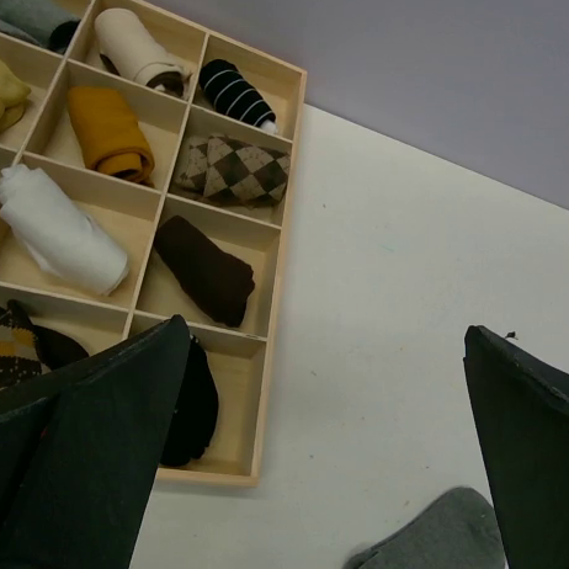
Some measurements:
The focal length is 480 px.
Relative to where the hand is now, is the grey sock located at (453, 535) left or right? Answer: Right.
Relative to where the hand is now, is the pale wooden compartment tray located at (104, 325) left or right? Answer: Left.
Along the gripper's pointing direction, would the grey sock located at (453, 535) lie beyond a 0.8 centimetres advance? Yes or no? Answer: Yes.
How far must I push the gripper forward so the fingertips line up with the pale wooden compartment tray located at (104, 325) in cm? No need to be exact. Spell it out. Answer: Thirteen centimetres.
